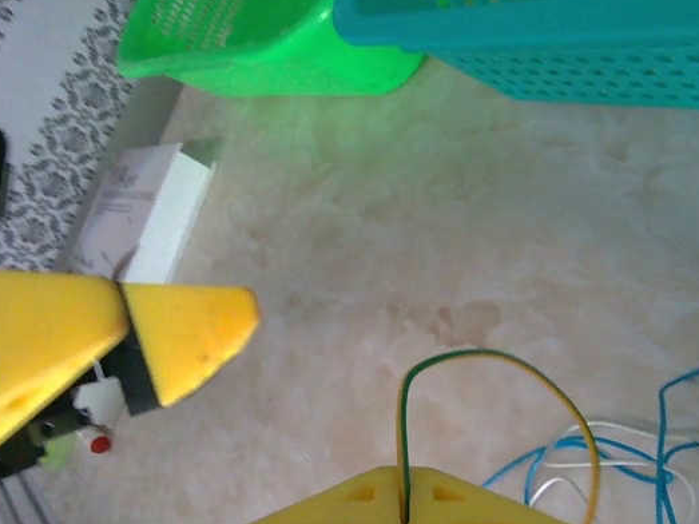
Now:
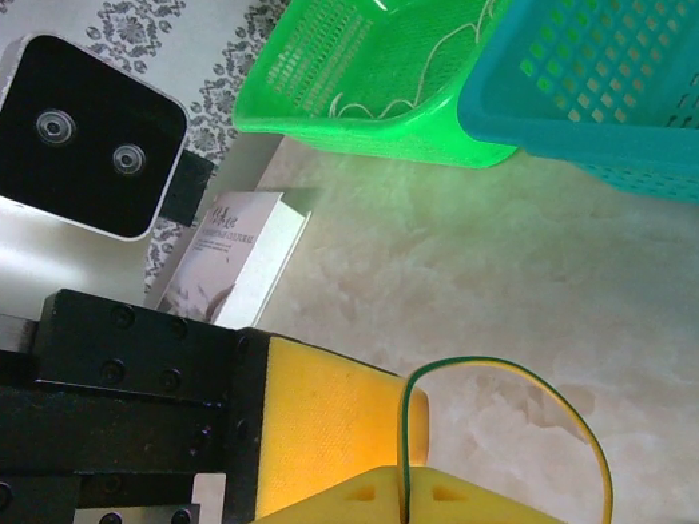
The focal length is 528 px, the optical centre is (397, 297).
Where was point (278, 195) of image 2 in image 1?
[177, 146]
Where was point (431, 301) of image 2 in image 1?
[339, 237]
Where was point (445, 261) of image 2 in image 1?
[351, 194]
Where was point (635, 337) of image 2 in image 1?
[536, 245]
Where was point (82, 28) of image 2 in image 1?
out of view
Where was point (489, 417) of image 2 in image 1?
[402, 345]
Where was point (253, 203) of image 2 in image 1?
[152, 158]
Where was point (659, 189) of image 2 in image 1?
[549, 89]
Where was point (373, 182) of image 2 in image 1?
[276, 123]
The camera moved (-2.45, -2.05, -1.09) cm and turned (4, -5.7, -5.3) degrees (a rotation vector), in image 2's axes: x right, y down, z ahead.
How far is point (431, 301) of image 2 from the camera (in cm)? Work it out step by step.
Match in image 1: (339, 237)
Lens distortion: small
Corrected for the turn = (339, 237) rotated by (-4, 5.7, 5.3) degrees = (396, 272)
Shift in x = 396 − 431 = -35 px
Pixels from centre = 396 − 397 = -1 px
Depth = (focal length × move right − pixels from centre × move ahead) / shift = (528 × (-2.45) − (-1) × (-1.09)) / (-35) = (-1293.6 − 1.09) / (-35) = -1294.69 / (-35) = 37.0 cm
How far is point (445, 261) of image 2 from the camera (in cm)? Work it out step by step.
Match in image 1: (351, 194)
Lens distortion: small
Corrected for the turn = (351, 194) rotated by (-4, 5.7, 5.3) degrees = (412, 231)
Shift in x = 412 − 445 = -33 px
Pixels from centre = 412 − 397 = 15 px
Depth = (focal length × move right − pixels from centre × move ahead) / shift = (528 × (-2.45) − 15 × (-1.09)) / (-33) = (-1293.6 − (-16.35)) / (-33) = -1277.25 / (-33) = 38.7 cm
